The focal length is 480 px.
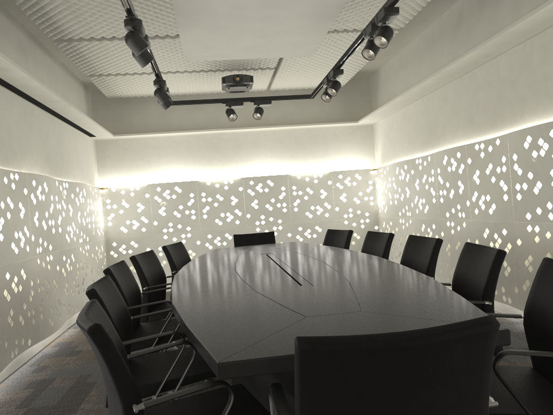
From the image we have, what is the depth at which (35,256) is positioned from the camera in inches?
147

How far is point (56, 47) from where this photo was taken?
4571 millimetres

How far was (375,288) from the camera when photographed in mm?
1887

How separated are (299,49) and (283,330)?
269cm

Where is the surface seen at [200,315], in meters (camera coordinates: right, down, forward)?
(-0.26, 0.37, 1.63)

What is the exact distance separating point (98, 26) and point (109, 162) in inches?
107

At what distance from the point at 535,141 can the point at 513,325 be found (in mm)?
1346

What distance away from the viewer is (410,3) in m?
3.70

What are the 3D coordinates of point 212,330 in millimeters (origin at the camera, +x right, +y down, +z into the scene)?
(-189, 364, 1414)

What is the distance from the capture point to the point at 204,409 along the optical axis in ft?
4.94

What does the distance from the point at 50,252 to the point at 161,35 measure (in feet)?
6.75

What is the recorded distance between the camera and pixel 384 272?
2.26m

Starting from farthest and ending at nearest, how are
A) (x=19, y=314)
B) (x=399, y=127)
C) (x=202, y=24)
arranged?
1. (x=399, y=127)
2. (x=19, y=314)
3. (x=202, y=24)

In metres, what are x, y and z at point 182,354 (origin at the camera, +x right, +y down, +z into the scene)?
(-0.41, 0.65, 2.10)

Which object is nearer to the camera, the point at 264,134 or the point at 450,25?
the point at 450,25

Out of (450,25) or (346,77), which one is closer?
(450,25)

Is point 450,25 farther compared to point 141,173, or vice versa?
point 141,173

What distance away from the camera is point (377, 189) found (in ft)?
21.0

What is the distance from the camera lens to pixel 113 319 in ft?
5.92

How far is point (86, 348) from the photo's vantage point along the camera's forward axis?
3.79m

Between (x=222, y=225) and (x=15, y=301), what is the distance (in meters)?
3.12

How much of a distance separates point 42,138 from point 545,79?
13.2 feet

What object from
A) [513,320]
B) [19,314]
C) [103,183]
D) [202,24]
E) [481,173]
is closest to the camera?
[202,24]
